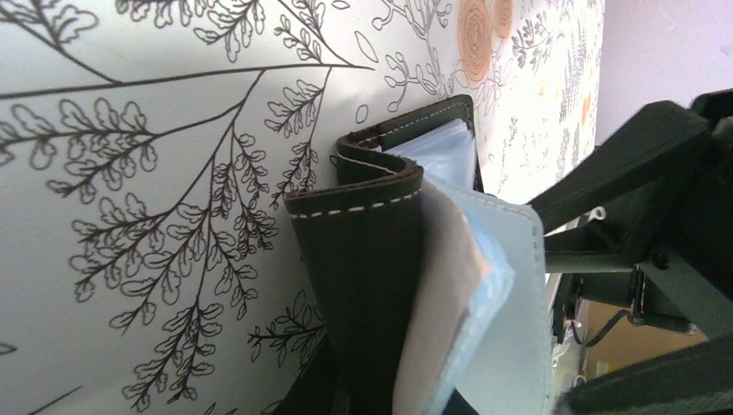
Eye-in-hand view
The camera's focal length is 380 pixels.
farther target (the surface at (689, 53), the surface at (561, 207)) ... The surface at (689, 53)
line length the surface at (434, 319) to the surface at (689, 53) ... 0.729 metres
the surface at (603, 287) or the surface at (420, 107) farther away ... The surface at (603, 287)
